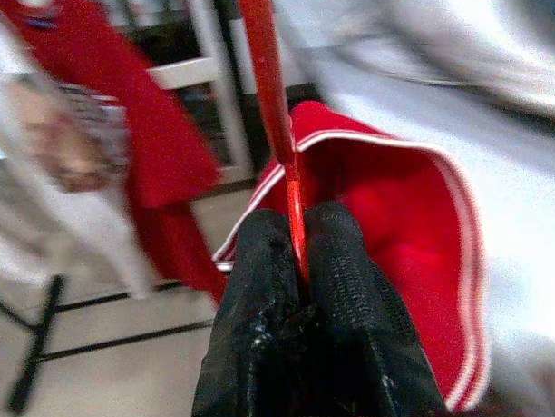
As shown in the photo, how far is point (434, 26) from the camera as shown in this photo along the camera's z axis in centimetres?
25.0

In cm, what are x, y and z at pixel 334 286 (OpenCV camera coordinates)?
(1.0, 1.3, 6.3)

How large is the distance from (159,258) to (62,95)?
0.372 m

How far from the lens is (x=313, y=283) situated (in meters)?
0.067

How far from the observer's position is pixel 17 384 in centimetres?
91.6

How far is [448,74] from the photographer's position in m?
0.263

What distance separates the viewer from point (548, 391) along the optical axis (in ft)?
0.427

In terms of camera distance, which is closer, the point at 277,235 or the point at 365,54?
the point at 277,235

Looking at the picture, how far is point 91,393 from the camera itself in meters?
0.891

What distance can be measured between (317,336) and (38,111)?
0.460 meters

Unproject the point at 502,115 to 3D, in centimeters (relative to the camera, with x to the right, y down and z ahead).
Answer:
(14.9, -6.1, 24.0)

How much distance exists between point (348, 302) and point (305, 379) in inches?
0.58

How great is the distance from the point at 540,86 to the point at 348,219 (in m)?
0.191

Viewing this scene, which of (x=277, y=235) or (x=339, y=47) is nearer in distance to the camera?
(x=277, y=235)

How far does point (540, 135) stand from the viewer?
224 mm

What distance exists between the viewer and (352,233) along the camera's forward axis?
2.93 inches

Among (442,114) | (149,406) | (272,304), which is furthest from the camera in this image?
(149,406)

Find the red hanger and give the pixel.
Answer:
(267, 96)
